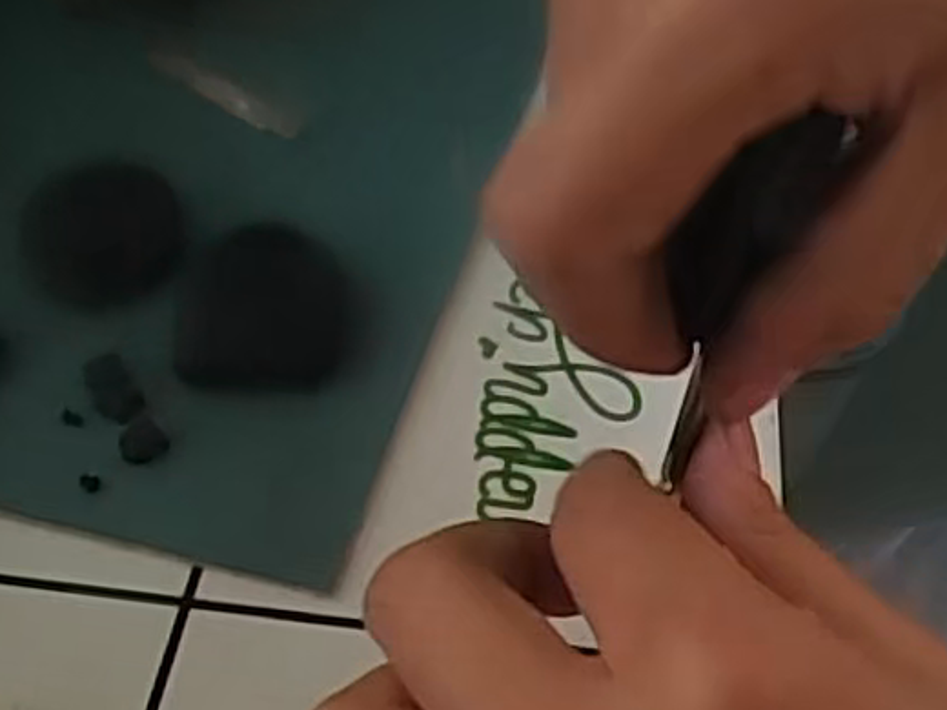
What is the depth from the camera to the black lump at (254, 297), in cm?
24.4
